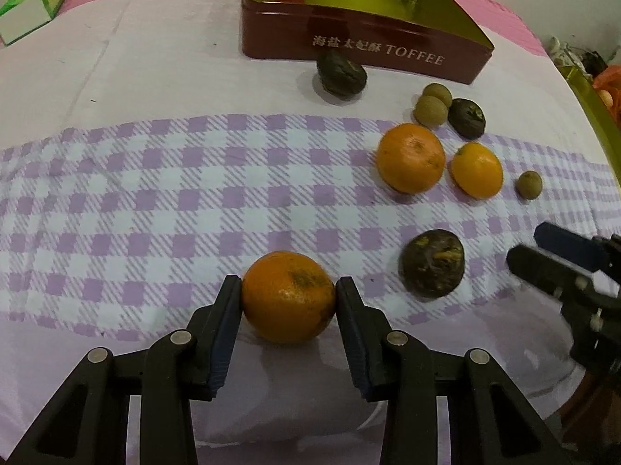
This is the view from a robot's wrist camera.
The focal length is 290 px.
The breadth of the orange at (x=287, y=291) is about 4 cm.
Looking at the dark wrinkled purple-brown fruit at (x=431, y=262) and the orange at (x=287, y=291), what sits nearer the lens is the orange.
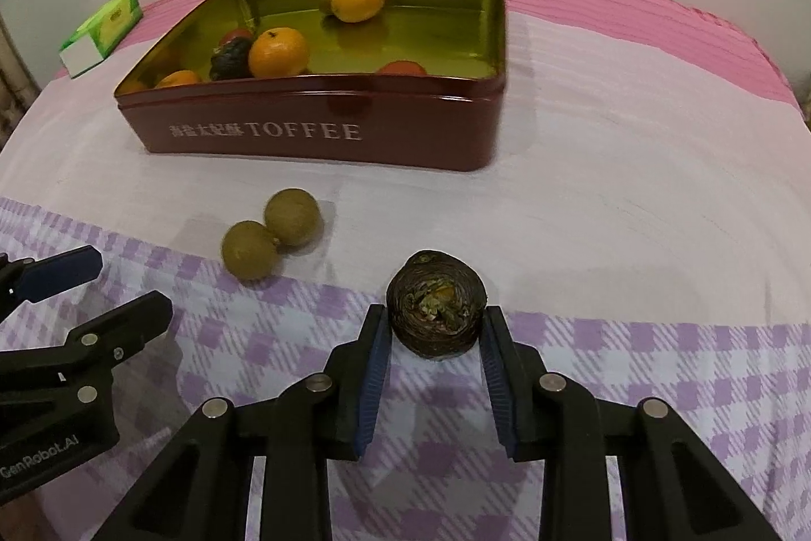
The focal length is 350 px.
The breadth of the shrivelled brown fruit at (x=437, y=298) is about 4 cm.
